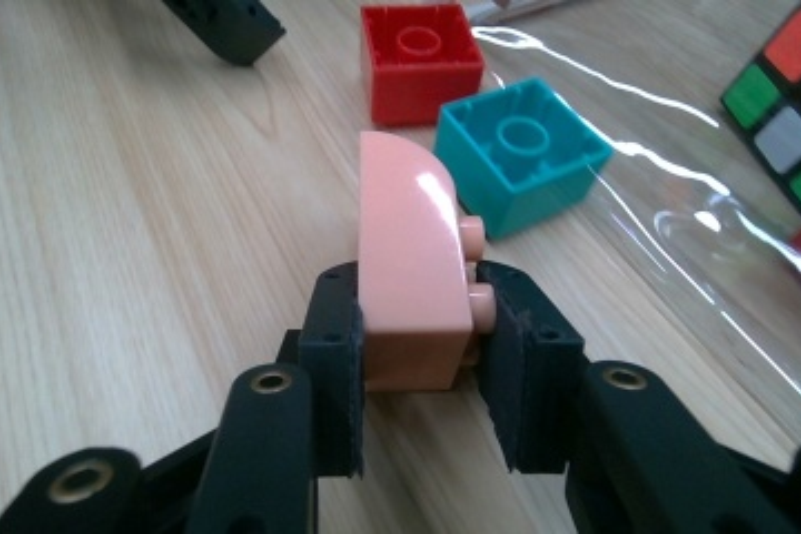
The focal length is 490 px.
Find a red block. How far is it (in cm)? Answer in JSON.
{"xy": [421, 61], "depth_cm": 13.7}
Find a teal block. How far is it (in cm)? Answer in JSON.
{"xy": [521, 152], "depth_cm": 11.6}
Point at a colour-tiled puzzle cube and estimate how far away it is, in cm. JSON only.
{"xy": [797, 101], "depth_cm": 13.6}
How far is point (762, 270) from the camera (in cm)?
12.8
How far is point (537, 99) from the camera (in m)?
0.13
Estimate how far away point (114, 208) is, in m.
0.13
